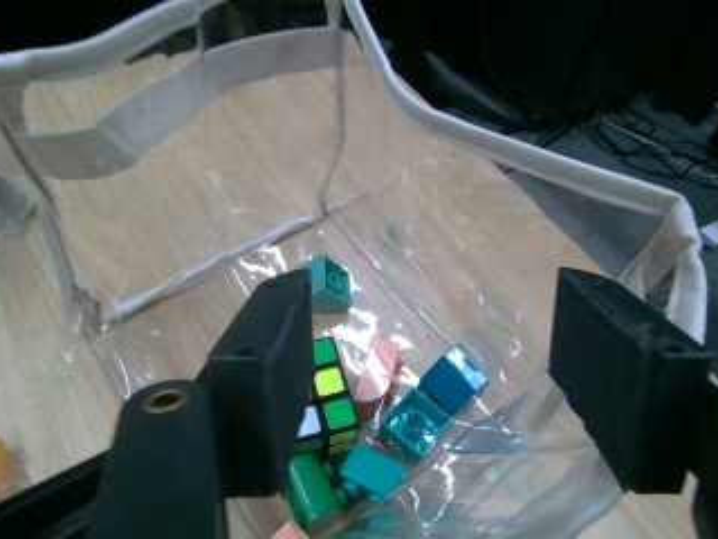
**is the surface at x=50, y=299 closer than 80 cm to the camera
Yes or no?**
yes

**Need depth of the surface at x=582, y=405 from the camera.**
8.4 cm

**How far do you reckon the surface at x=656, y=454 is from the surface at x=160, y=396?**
7.0 cm

